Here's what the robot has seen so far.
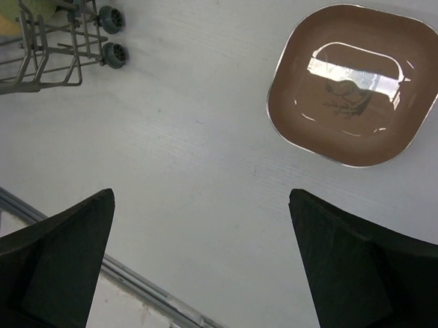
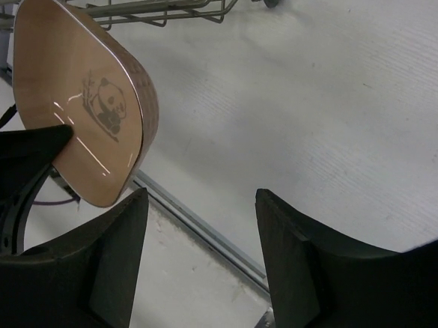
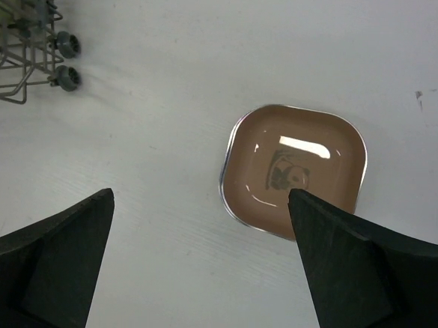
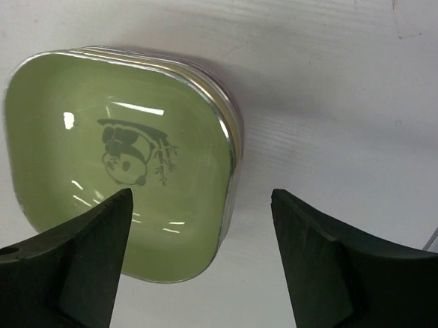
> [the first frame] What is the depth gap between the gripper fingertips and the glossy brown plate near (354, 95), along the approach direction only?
0.167 m
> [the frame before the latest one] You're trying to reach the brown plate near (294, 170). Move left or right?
right
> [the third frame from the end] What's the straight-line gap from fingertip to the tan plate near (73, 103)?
0.176 m
